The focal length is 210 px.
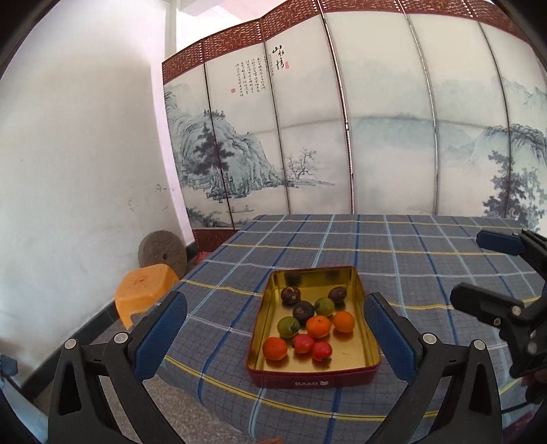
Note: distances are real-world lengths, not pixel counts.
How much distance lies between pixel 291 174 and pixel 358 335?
45.71 inches

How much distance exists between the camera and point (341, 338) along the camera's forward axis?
29.7 cm

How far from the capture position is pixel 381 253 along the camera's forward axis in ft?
1.660

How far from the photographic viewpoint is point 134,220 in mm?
1403

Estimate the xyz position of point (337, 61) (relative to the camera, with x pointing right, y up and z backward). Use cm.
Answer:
(33.0, 88.3, -78.9)

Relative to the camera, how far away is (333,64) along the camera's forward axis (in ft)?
2.651

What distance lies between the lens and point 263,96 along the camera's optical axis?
1177 mm

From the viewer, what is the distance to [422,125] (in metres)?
0.768

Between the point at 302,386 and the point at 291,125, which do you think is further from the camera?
the point at 291,125

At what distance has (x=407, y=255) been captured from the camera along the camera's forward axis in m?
0.469

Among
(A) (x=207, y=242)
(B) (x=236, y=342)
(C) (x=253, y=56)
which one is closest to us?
(B) (x=236, y=342)

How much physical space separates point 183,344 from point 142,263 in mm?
1387

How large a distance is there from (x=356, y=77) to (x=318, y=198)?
75.2cm

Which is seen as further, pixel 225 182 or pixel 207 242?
pixel 207 242

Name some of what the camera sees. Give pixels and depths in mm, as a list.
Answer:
- blue-grey plaid cloth (393,253): 496 mm
- orange plastic stool (144,290): 764 mm
- round millstone (162,248): 1577 mm
- painted folding screen (342,137): 983 mm

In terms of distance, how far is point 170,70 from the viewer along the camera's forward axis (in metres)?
1.249

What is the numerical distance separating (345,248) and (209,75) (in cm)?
153.0

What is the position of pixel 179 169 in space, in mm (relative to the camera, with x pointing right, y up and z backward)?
(-826, 538, -1645)
